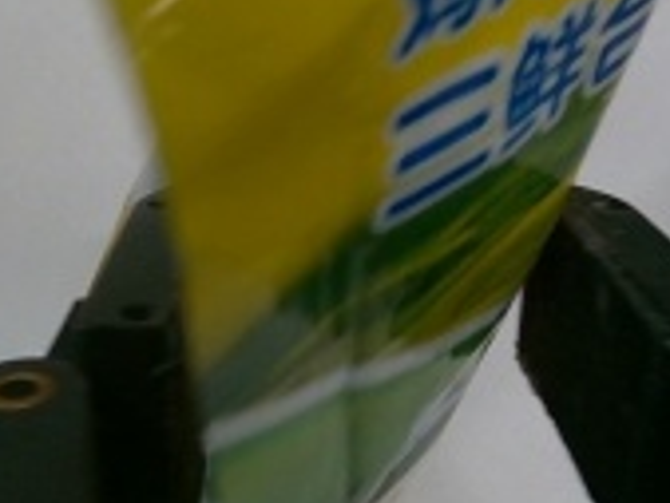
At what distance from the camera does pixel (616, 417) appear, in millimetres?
84 mm

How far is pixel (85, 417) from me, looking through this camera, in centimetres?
6.9 cm

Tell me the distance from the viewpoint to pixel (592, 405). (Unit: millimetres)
89 mm

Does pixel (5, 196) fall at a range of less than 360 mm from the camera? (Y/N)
Y

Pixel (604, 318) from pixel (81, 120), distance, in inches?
6.7 in

